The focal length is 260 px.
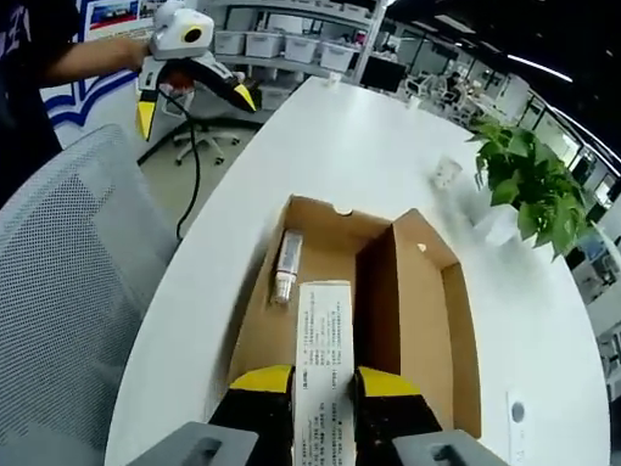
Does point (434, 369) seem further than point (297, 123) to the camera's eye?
No

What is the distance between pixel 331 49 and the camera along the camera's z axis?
1.747m

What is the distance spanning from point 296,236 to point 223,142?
1.938 meters

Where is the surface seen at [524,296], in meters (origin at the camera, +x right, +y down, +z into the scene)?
(0.510, 0.144, 0.447)

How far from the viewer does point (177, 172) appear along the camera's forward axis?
5.477 ft

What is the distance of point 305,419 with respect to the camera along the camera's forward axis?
87mm

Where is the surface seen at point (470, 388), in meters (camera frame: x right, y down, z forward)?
(0.214, 0.208, 0.250)

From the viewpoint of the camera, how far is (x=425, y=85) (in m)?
4.354

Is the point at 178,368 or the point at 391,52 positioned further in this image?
the point at 391,52

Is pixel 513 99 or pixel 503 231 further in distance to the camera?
pixel 513 99

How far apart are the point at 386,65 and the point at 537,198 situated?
239.9 centimetres

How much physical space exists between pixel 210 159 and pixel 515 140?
189.8 cm

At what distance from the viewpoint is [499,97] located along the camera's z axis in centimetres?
438.4

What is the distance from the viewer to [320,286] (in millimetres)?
127

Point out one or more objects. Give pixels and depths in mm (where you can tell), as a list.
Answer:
- round white table [350, 155]: 664 mm
- grey mesh office chair [45, 301]
- open brown cardboard shoe box [410, 325]: 259 mm

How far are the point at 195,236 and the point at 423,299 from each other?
0.349 metres

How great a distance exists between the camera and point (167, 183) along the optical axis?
5.172ft

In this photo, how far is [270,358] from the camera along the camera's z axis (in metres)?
0.276
